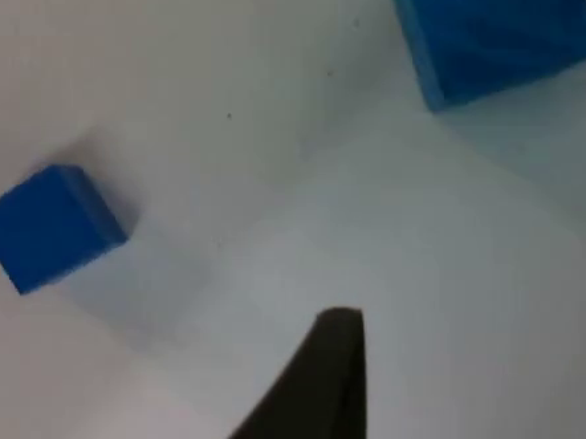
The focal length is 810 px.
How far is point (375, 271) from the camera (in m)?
0.27
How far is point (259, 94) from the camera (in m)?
0.27
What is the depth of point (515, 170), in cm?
28.0
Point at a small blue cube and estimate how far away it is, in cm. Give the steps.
Location: (51, 227)
Edge pixels: (23, 181), (77, 268)
Span in the image = √((77 - 23)² + (268 - 181)²) = 102 px
Actual span ≈ 3.0 cm
Distance from the camera = focal length × actual span / span in the image = 810 × 3.0 / 102 = 23.8 cm
